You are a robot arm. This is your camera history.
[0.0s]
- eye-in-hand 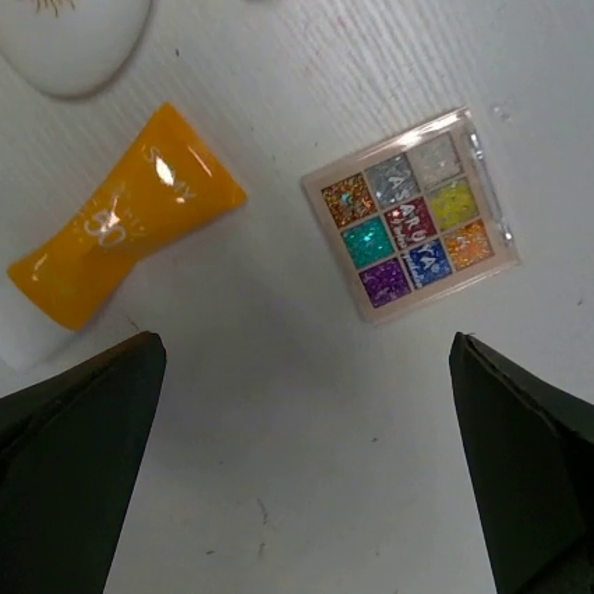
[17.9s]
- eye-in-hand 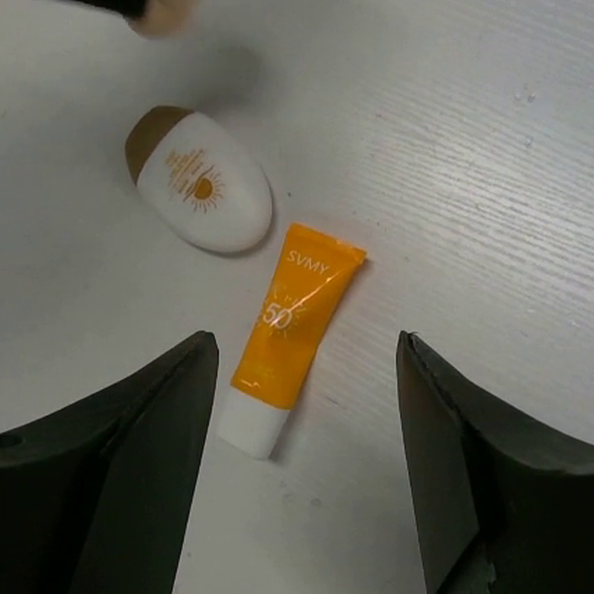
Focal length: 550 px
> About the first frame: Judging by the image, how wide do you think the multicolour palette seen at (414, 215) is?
About 6.9 cm.
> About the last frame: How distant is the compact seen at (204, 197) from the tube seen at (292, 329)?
It comes to 8.7 cm.
